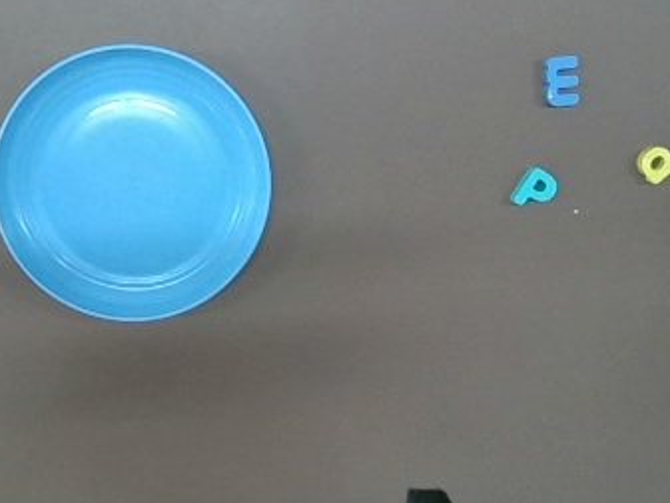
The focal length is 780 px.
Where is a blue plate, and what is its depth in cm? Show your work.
Position in the image: (132, 174)
Endpoints: (31, 83), (229, 281)
Size in pixels = sqrt((229 - 31)^2 + (281 - 83)^2) = 280 px
Real size: about 19.8 cm
Distance from the camera = focal length * real size / size in pixels = 780 * 19.8 / 280 = 55.2 cm
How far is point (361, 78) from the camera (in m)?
0.57
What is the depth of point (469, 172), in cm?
58.4
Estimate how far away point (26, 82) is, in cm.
55.5
